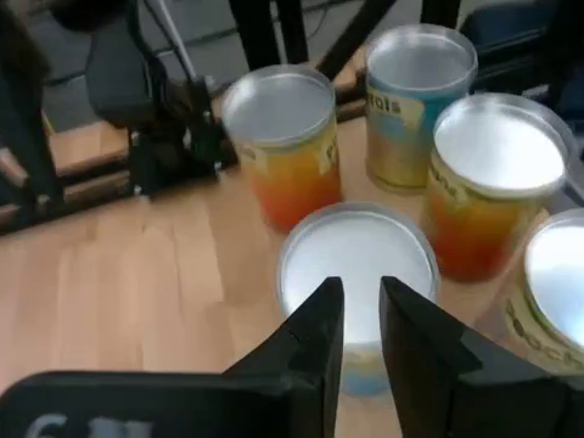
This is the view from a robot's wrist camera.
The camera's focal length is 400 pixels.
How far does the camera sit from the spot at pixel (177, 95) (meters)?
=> Estimated at 0.465 meters.
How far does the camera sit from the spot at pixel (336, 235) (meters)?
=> Estimated at 0.178 meters.
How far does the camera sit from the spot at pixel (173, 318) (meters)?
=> Estimated at 0.431 meters.
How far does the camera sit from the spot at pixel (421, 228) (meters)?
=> Estimated at 0.259 meters.
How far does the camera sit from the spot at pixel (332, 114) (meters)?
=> Estimated at 0.229 meters.
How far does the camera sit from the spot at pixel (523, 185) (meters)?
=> Estimated at 0.176 meters.
